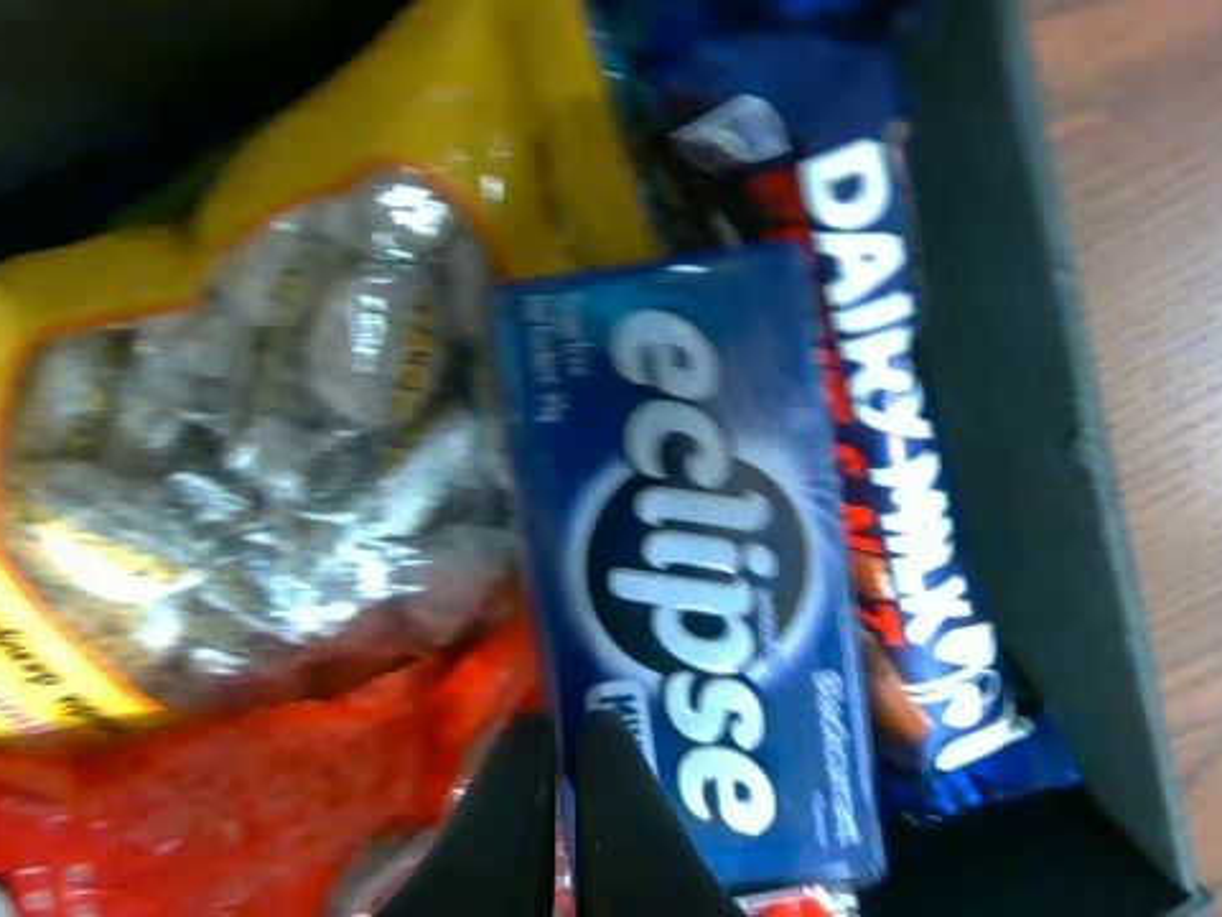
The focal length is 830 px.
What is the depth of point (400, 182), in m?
0.10
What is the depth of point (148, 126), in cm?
10.9
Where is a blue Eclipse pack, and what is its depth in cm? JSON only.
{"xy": [670, 429], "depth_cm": 9.5}
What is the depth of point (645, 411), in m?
0.10
